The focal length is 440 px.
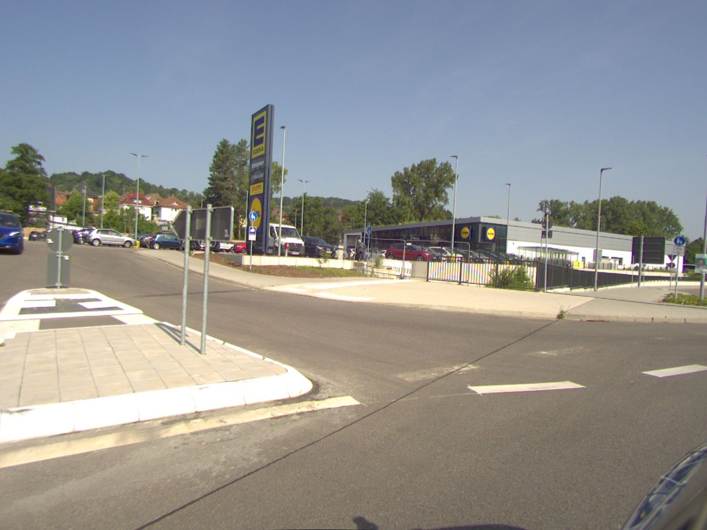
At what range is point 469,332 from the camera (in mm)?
9102

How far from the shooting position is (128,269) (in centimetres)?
1702

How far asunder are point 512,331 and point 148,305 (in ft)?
26.8

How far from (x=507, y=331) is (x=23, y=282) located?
42.3 feet

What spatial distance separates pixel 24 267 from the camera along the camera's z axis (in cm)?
1449

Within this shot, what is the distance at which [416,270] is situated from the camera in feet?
101

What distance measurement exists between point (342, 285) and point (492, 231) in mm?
55836

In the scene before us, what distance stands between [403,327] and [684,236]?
18.8m

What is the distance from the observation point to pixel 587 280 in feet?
96.9

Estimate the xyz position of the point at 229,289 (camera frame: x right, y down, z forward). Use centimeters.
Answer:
(-416, 78, 1440)

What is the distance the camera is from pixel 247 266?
69.4 ft

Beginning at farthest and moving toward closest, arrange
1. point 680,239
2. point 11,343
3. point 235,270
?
point 680,239
point 235,270
point 11,343

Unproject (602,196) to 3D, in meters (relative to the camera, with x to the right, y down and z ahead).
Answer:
(16.61, -4.41, 30.60)

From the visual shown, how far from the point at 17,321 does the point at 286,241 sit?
21442 mm

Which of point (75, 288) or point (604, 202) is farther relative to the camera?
point (604, 202)

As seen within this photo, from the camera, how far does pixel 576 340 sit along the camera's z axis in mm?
8802

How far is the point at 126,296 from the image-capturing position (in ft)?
36.7

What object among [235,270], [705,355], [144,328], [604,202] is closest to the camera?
[144,328]

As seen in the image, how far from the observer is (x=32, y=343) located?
535cm

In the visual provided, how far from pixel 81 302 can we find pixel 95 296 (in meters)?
0.86

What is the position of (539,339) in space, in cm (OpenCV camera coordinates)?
(355, 137, 870)

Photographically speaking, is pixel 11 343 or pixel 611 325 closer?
pixel 11 343
